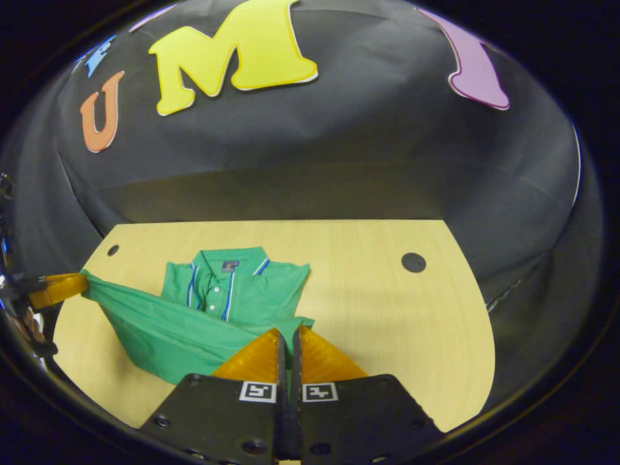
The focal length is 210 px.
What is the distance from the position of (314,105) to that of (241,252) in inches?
13.96

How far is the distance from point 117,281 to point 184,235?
0.252 metres

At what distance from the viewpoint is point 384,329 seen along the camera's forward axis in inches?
11.17

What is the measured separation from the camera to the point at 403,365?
22.7cm

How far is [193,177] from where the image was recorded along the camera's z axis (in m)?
0.391

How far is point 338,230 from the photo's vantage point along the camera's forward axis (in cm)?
48.2

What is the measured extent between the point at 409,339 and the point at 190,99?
2.028 ft

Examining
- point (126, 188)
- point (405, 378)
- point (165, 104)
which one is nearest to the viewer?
point (405, 378)

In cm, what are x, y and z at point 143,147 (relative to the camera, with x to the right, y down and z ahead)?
(-39.3, -24.0, 33.4)

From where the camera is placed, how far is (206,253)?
16.79 inches

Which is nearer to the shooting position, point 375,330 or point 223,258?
point 375,330

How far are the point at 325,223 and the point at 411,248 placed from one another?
0.703 feet

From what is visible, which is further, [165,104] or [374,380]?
[165,104]

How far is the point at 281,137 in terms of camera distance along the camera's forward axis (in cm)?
31.9

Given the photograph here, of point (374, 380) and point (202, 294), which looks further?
point (202, 294)

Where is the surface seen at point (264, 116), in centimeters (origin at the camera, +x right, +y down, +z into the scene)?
(-7.1, -22.3, 29.2)

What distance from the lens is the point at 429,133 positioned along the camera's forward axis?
276mm

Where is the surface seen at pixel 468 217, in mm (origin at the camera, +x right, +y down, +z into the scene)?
(396, -44, 401)

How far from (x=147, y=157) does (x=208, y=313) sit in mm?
433

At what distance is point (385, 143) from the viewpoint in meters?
0.310

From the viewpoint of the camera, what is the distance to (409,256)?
1.325 feet

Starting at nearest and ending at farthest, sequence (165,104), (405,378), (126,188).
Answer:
(405,378) → (165,104) → (126,188)

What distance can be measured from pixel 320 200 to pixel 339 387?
412 mm
